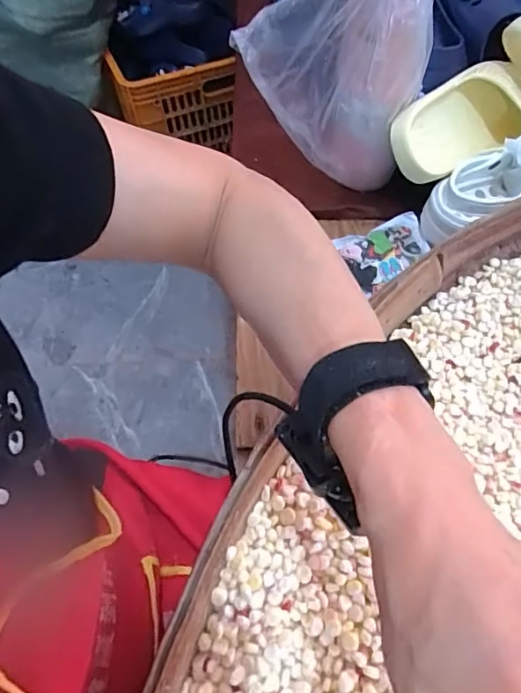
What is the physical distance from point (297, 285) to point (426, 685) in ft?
0.508

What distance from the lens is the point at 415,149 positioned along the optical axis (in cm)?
49.7

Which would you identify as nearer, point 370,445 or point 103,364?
point 370,445

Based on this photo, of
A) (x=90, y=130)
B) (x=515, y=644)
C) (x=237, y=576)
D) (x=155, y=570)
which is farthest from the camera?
(x=155, y=570)

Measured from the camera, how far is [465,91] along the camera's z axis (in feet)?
1.741

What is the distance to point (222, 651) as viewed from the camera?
13.43 inches

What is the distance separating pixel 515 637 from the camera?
146 millimetres

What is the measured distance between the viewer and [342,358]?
0.704 ft

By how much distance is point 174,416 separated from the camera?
1.126m

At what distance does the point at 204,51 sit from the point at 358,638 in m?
1.260

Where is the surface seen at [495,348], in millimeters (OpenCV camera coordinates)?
(207, 1, 434)

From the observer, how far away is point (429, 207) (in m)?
0.535

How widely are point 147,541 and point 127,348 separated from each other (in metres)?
0.800

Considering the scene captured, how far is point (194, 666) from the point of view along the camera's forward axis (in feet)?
1.138

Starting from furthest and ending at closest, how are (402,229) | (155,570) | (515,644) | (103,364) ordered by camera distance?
(103,364)
(402,229)
(155,570)
(515,644)

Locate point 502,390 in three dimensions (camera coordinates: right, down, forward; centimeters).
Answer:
(20.4, 3.6, 41.9)

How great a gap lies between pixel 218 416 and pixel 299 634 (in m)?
0.759

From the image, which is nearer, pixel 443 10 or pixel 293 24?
pixel 293 24

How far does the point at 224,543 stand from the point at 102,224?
229 mm

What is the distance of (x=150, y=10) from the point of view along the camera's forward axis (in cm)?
122.3

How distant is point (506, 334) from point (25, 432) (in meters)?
0.384

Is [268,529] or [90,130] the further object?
[268,529]

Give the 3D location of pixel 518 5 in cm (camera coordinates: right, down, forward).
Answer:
(30.7, -40.7, 53.9)
